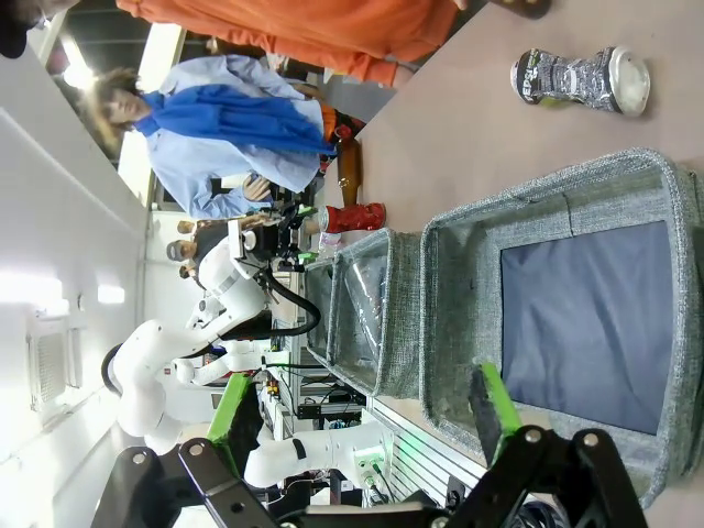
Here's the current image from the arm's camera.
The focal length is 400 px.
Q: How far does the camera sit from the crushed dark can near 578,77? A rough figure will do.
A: 26 centimeters
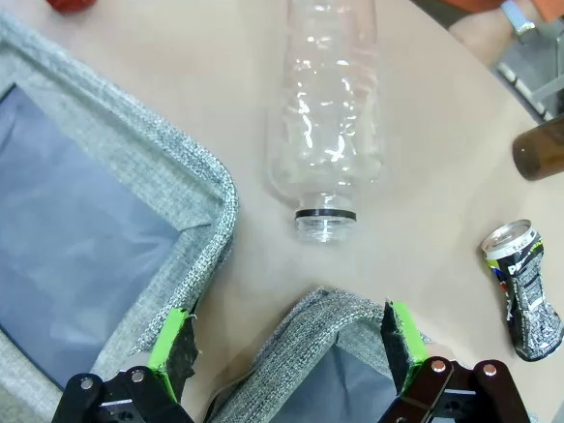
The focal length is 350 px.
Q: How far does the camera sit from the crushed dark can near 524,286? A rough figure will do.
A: 25 centimeters
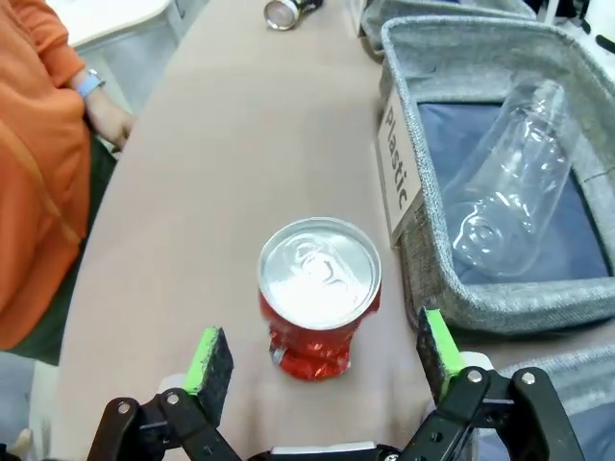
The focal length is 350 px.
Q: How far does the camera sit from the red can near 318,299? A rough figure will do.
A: 14 centimeters
